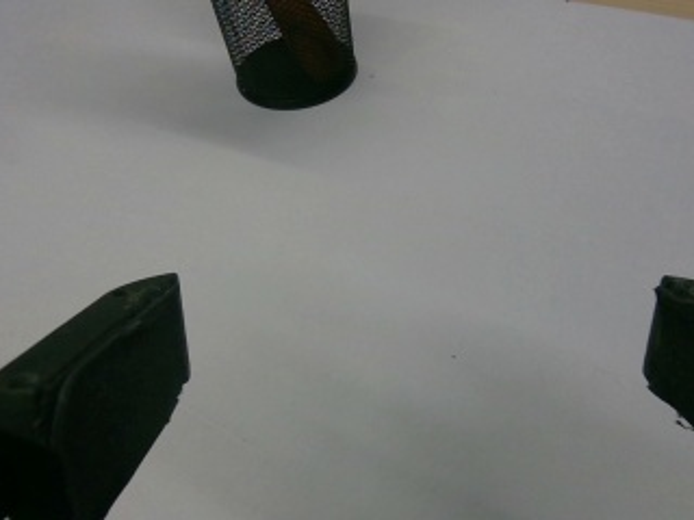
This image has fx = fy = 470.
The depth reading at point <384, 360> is 7.6 inches.
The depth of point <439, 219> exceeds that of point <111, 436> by 6.7 inches.
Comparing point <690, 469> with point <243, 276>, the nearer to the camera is point <690, 469>.
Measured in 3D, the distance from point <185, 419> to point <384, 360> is 3.2 inches.
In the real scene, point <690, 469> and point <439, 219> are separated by 5.6 inches, point to point.
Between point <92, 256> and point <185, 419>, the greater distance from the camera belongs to point <92, 256>.
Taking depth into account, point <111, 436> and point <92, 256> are 8.0 inches apart.
